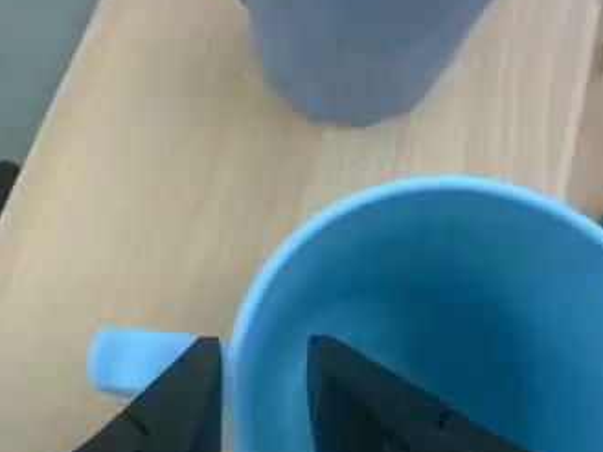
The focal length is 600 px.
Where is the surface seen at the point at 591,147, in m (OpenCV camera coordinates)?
(0.177, -0.048, 0.405)

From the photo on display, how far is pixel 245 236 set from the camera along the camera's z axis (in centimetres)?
21.6

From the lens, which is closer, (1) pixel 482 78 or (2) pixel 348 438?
(2) pixel 348 438

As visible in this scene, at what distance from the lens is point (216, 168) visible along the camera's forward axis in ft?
0.735

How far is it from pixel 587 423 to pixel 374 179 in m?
0.117

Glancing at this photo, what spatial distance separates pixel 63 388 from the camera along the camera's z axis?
19.2 centimetres

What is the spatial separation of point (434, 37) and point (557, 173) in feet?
0.261

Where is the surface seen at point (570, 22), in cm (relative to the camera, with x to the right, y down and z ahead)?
(10.2, -7.8, 25.3)

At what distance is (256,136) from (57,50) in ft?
3.895

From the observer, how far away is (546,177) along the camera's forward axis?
23.0 cm

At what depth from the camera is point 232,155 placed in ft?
0.742

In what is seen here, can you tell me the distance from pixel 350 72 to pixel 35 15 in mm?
1304

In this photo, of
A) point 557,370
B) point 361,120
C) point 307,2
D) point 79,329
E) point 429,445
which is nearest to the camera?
point 429,445

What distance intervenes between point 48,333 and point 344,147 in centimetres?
12.8

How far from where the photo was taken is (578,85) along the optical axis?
244 mm

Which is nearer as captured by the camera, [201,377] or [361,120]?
[201,377]

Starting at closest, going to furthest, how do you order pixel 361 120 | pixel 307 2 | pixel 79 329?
pixel 307 2
pixel 79 329
pixel 361 120

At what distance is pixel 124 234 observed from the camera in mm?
213

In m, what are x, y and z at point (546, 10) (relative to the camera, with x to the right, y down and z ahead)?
(0.094, -0.084, 0.255)

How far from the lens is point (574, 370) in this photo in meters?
0.132

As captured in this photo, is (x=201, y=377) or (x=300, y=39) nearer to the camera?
(x=201, y=377)

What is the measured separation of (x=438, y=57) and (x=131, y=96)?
114mm

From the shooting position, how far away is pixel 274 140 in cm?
22.9
